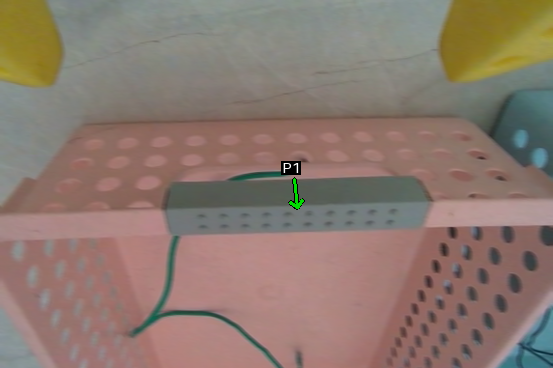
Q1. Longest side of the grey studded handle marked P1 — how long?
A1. 7.9 centimetres

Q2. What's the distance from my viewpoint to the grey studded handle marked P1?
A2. 11.1 centimetres

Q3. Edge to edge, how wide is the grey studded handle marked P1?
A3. 1.6 centimetres

